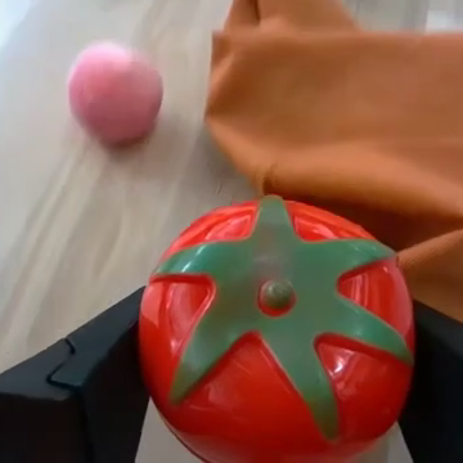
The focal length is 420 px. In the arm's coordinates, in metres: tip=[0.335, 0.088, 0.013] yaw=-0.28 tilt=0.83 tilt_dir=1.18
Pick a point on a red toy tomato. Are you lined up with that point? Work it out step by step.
Red toy tomato: pixel (273, 327)
Going straight down, the gripper lands at: (272, 307)
Gap right in the image ≈ -0.007 m
Gap up in the image ≈ -0.015 m
Image right, in the arm's axes = (cos(yaw), sin(yaw)) = (cos(-0.28), sin(-0.28)) = (0.961, -0.276)
Image up, in the arm's axes = (-sin(yaw), cos(yaw)) = (0.276, 0.961)
Move = gap right · image right + gap up · image up = -0.007 · (0.961, -0.276) + (-0.015) · (0.276, 0.961) = (-0.011, -0.012) m
Goal = tip + move = (0.335, 0.088) + (-0.011, -0.012) = (0.324, 0.076) m
Distance to move = √((-0.011)² + (-0.012)²) = 0.016 m
Lined up (within 0.02 m)? 0.016 < 0.02, so yes
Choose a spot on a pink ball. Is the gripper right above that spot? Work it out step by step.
Pink ball: pixel (117, 93)
Going straight down, the gripper lands at: (272, 307)
Gap right in the image ≈ -0.049 m
Gap up in the image ≈ 0.072 m
Image right, in the arm's axes = (cos(yaw), sin(yaw)) = (cos(-0.28), sin(-0.28)) = (0.961, -0.276)
Image up, in the arm's axes = (-sin(yaw), cos(yaw)) = (0.276, 0.961)
Move = gap right · image right + gap up · image up = -0.049 · (0.961, -0.276) + 0.072 · (0.276, 0.961) = (-0.027, 0.083) m
Goal = tip + move = (0.335, 0.088) + (-0.027, 0.083) = (0.308, 0.171) m
Distance to move = √((-0.027)² + 0.083²) = 0.087 m
Lined up (within 0.02 m)? 0.087 ≥ 0.02, so no
